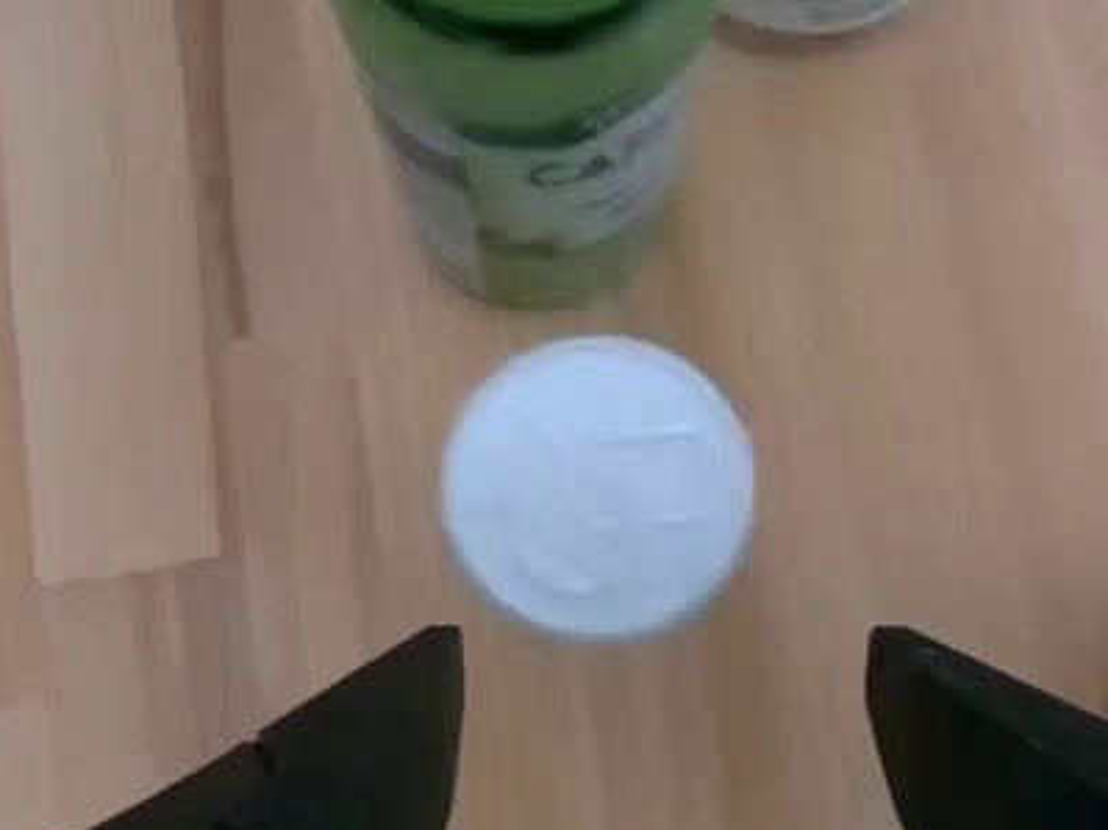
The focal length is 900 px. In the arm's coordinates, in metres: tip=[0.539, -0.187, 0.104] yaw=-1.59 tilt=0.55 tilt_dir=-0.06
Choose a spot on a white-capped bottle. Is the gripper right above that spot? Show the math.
White-capped bottle: pixel (598, 487)
Going straight down, the gripper lands at: (641, 665)
Error right in the picture ≈ -0.010 m
Error up in the picture ≈ 0.018 m
Picture right, in the arm's axes = (cos(yaw), sin(yaw)) = (cos(-1.59), sin(-1.59)) = (-0.019, -1.000)
Picture up, in the arm's axes = (-sin(yaw), cos(yaw)) = (1.000, -0.019)
Move = error right * picture right + error up * picture up = -0.010 * (-0.019, -1.000) + 0.018 * (1.000, -0.019) = (0.018, 0.010) m
Target = tip + move = (0.539, -0.187) + (0.018, 0.010) = (0.557, -0.177) m
Distance to move = sqrt(0.018^2 + 0.010^2) = 0.021 m
Lined up (within 0.02 m)? 0.021 >= 0.02, so no
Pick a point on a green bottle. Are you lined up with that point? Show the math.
Green bottle: pixel (529, 126)
Going straight down, the gripper lands at: (641, 665)
Error right in the picture ≈ -0.018 m
Error up in the picture ≈ 0.060 m
Picture right, in the arm's axes = (cos(yaw), sin(yaw)) = (cos(-1.59), sin(-1.59)) = (-0.019, -1.000)
Picture up, in the arm's axes = (-sin(yaw), cos(yaw)) = (1.000, -0.019)
Move = error right * picture right + error up * picture up = -0.018 * (-0.019, -1.000) + 0.060 * (1.000, -0.019) = (0.060, 0.017) m
Target = tip + move = (0.539, -0.187) + (0.060, 0.017) = (0.599, -0.170) m
Distance to move = sqrt(0.060^2 + 0.017^2) = 0.062 m
Lined up (within 0.02 m)? 0.062 >= 0.02, so no
